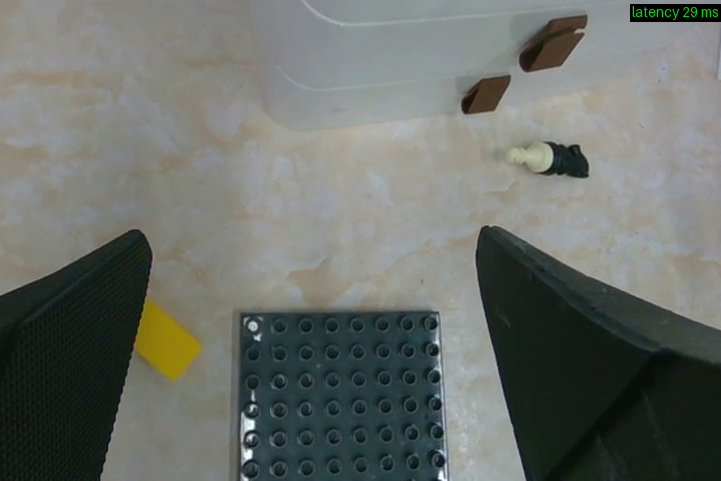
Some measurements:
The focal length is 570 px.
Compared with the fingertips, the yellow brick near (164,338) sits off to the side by 3.3 in to the left.
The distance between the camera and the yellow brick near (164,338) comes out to 12.5 in.
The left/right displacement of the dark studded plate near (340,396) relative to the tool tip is 0.7 in to the right.
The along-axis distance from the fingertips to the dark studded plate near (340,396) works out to 1.3 in.
